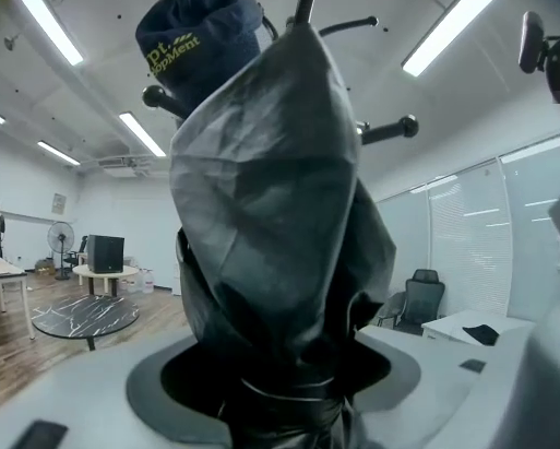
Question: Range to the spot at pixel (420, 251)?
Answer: 2.053 m.

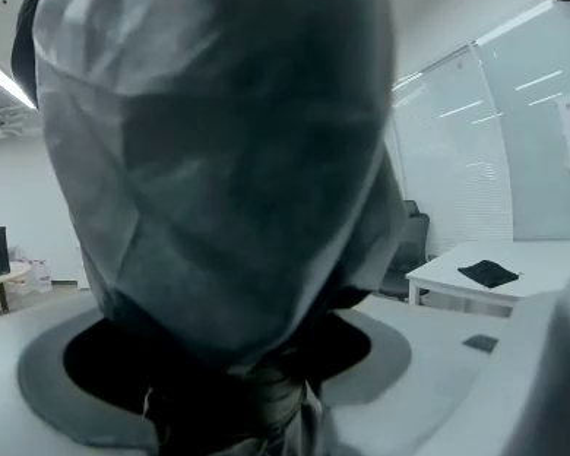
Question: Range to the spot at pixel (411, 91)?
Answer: 2.339 m.

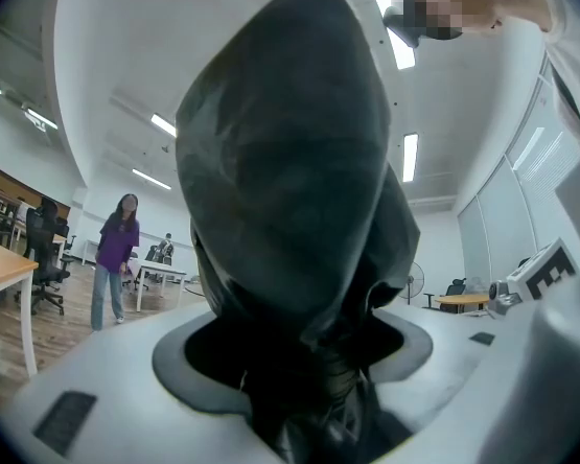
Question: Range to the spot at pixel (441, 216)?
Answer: 2.922 m.

